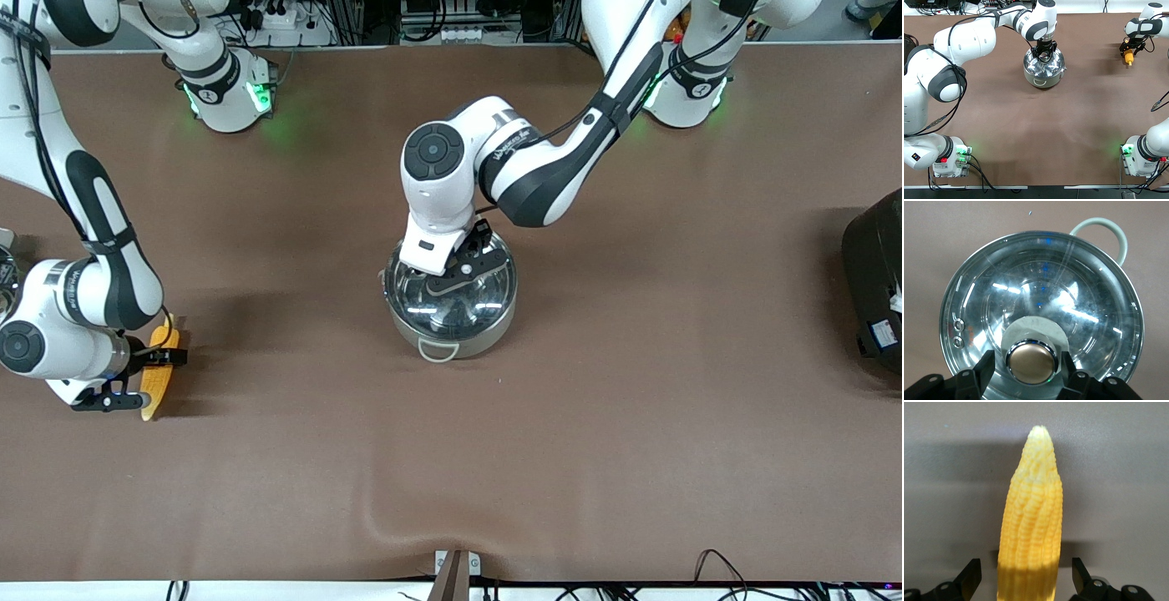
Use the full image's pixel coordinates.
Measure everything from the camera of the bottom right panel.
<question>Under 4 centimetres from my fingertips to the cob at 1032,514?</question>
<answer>No</answer>
